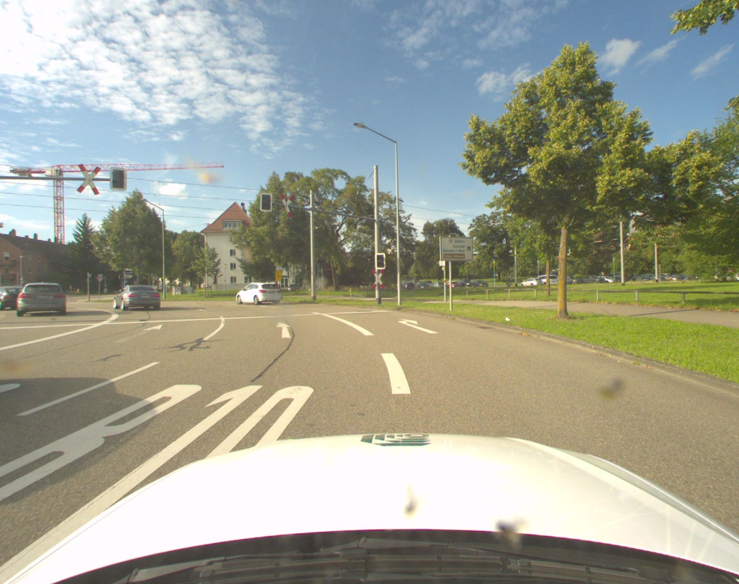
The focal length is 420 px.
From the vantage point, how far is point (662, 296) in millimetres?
21081

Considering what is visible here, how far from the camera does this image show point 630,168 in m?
11.2

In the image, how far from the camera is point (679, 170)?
10.9m

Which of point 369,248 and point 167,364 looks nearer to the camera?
point 167,364

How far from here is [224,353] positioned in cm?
890

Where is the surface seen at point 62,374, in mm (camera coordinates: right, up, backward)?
(-4983, -1317, -7121)

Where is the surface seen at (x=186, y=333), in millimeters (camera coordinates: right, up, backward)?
(-5484, -1201, -12916)

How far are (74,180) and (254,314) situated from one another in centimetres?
947

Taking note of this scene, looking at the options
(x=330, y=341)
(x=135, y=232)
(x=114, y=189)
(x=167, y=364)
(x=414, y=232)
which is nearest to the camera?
(x=167, y=364)

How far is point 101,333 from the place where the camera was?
1311cm

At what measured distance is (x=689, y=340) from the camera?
8.88 meters

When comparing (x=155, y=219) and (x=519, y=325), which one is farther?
(x=155, y=219)

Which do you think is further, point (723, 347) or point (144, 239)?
point (144, 239)

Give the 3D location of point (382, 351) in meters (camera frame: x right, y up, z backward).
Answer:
(0.30, -1.23, -8.77)

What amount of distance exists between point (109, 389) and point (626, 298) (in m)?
23.7

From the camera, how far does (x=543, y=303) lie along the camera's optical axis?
852 inches

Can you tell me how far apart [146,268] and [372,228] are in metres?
27.0

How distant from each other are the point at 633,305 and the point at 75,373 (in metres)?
19.9

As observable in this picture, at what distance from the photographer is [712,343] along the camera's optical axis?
845cm

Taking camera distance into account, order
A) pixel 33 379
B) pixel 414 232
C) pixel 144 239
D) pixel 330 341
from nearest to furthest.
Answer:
pixel 33 379 → pixel 330 341 → pixel 144 239 → pixel 414 232

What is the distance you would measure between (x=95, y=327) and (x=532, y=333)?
1438 centimetres

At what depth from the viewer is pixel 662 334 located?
9.75 meters

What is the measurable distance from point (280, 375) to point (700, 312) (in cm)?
1516
